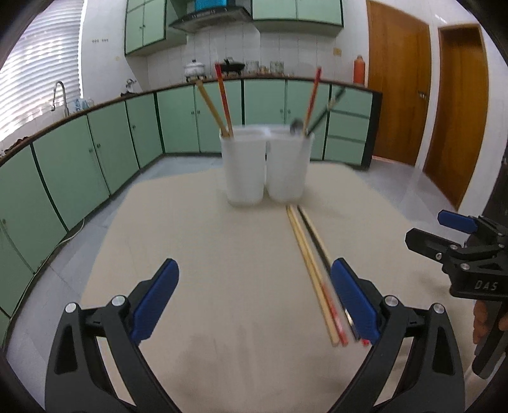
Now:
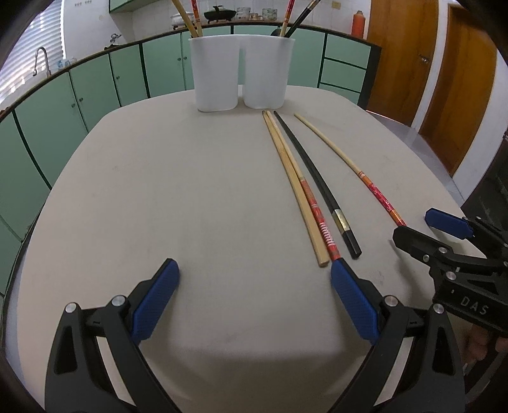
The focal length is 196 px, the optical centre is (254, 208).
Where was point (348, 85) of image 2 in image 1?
[354, 135]
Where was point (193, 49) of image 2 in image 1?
[225, 150]
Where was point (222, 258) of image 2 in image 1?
[270, 346]
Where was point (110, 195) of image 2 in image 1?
hidden
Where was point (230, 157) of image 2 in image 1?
[265, 262]
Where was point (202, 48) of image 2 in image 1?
[234, 150]
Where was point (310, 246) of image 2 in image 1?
[328, 333]
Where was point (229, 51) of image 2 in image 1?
[257, 153]
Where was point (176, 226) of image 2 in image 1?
[233, 325]
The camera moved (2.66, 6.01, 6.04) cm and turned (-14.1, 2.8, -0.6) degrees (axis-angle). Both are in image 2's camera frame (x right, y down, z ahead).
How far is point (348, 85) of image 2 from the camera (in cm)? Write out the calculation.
Match in image 1: (354, 135)
Lens distortion: too large to triangulate
Estimated depth: about 125.2 cm
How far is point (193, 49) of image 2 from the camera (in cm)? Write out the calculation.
Match in image 1: (225, 150)
Lens distortion: too large to triangulate
Estimated depth: about 19.0 cm
